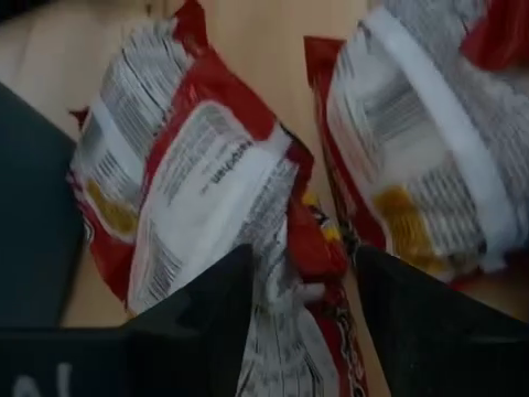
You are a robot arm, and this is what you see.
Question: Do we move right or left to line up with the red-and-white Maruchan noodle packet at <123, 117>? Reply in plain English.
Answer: left

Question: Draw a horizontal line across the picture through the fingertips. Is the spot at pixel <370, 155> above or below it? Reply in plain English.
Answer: In the picture, the spot at pixel <370, 155> is above the fingertips.

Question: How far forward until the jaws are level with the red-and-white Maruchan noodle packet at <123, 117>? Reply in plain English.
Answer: Roughly 7 centimetres.

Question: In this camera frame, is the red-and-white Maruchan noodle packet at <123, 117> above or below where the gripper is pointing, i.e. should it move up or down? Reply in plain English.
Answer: Should be up.

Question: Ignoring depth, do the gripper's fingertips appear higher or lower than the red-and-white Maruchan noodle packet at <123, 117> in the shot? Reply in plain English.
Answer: In the shot, the gripper's fingertips appear lower than the red-and-white Maruchan noodle packet at <123, 117>.

